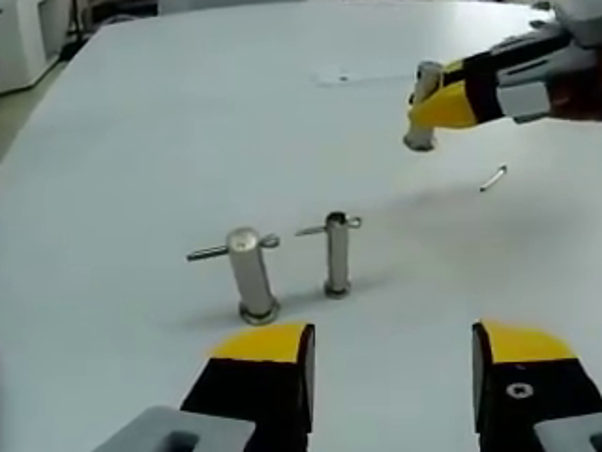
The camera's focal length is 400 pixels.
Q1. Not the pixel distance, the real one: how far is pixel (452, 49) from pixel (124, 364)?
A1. Straight-line distance, pixel (452, 49) to pixel (124, 364): 71.6 cm.

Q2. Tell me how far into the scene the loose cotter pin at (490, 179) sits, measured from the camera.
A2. As far as I can tell, the loose cotter pin at (490, 179) is 34.6 cm from the camera.

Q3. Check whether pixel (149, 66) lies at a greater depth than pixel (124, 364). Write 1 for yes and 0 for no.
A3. 1

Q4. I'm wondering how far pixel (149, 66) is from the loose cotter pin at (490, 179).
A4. The 3D distance between the loose cotter pin at (490, 179) and pixel (149, 66) comes to 56.4 cm.

